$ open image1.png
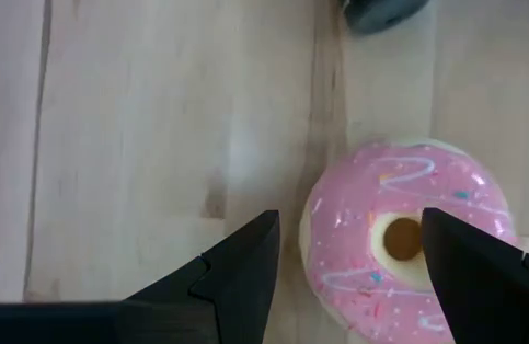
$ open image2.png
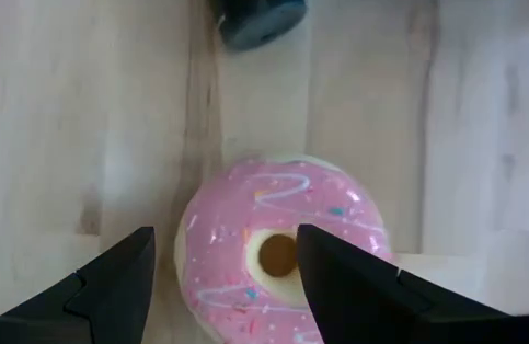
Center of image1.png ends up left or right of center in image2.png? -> left
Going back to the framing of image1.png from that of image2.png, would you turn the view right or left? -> left
